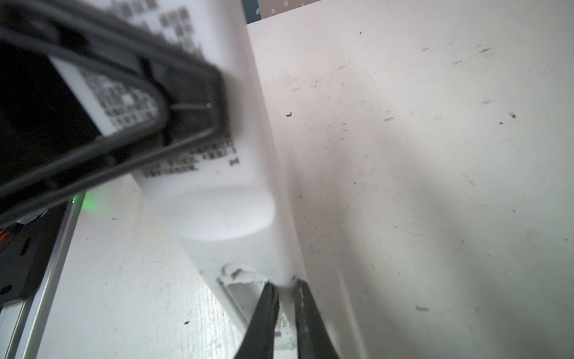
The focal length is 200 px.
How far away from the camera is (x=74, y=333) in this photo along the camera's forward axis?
0.158 m

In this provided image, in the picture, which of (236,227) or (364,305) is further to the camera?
(364,305)

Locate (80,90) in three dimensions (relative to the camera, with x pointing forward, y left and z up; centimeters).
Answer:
(5.1, 5.2, 2.0)

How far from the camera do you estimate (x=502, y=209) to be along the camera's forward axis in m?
0.153

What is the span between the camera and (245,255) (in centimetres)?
7.9

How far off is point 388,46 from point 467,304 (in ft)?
0.903

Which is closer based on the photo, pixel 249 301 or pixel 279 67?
pixel 249 301

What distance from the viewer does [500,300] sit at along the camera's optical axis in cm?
12.8

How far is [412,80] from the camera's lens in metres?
0.231

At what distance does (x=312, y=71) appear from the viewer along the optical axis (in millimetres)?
266

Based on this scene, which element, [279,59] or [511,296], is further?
[279,59]

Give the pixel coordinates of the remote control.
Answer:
(223, 202)

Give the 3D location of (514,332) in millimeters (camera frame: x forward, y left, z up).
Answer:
(120, -136, -88)

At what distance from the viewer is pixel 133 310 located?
0.521 feet

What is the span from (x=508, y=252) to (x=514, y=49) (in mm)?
233

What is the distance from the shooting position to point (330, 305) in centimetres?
14.1

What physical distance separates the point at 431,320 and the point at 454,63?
0.255m

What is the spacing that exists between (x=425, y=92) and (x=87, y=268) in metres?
0.372
